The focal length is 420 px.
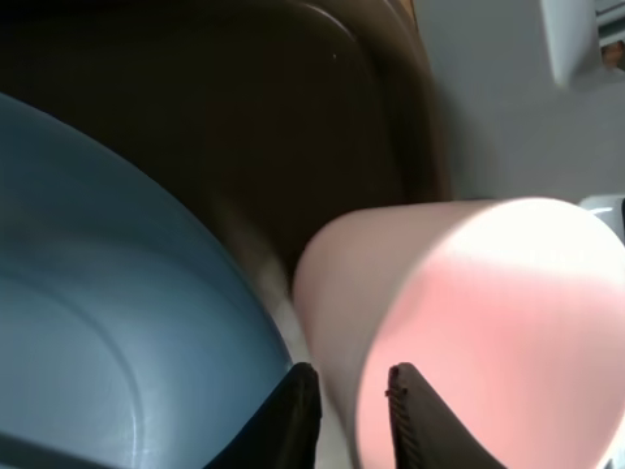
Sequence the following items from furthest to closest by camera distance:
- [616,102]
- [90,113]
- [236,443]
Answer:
[90,113] → [616,102] → [236,443]

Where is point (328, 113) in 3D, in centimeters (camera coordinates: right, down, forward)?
(0.6, -4.4, 15.5)

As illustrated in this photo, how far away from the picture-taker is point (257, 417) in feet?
0.225

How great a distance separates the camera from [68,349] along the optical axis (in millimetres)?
132

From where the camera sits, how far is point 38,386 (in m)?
0.131

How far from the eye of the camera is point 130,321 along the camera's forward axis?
5.28 inches

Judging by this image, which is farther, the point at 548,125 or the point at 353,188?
the point at 353,188

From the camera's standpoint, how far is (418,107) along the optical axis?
16.4 cm

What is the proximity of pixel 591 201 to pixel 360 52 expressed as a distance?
3.77 inches

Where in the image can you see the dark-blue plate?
[60, 325]

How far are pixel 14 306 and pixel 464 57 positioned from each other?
16.9 centimetres

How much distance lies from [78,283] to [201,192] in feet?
0.147

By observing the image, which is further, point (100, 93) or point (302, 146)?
point (302, 146)

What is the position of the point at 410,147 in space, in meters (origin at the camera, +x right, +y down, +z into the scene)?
(0.039, -0.034, 0.165)

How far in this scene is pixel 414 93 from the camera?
0.164 m

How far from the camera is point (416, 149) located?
16.5 centimetres

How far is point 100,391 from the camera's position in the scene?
0.135m

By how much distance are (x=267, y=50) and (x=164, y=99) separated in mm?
39
